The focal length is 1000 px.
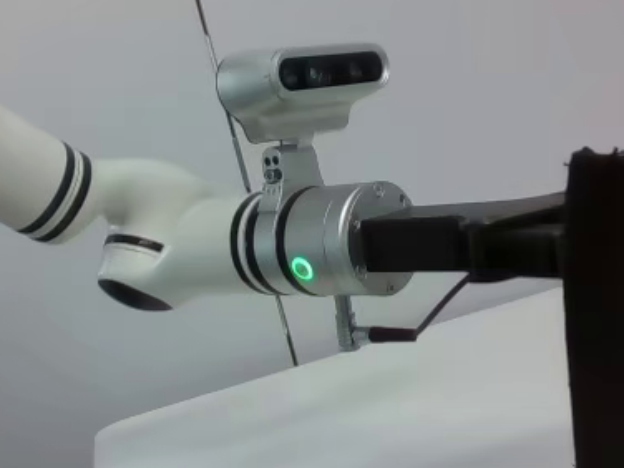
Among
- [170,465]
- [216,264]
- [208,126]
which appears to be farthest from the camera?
[208,126]

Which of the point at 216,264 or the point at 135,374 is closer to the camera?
the point at 216,264

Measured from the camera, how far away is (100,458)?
2.639 ft

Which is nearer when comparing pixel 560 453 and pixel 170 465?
pixel 560 453

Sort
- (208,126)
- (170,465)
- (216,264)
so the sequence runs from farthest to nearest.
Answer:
(208,126) > (170,465) > (216,264)

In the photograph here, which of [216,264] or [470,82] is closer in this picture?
[216,264]

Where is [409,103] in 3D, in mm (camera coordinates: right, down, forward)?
(85, -115, 897)

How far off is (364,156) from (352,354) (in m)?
0.179

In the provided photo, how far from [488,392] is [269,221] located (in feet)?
0.866

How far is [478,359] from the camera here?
0.815 meters

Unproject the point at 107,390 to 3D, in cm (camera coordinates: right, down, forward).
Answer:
(-18.4, 14.1, 88.9)

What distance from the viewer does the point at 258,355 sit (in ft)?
2.982

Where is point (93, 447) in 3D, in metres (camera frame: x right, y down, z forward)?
(-0.197, 0.193, 0.895)

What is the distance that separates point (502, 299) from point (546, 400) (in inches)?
10.18

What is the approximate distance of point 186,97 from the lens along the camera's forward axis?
0.859 m

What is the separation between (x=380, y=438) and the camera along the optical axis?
70.4 centimetres

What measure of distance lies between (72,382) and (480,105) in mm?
439

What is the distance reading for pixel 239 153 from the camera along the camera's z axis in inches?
34.39

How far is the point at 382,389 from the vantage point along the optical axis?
0.801m

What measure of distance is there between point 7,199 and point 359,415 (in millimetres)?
316

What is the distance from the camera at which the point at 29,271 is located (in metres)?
0.861

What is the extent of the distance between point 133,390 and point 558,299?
15.38 inches

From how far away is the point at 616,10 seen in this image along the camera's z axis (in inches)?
36.23
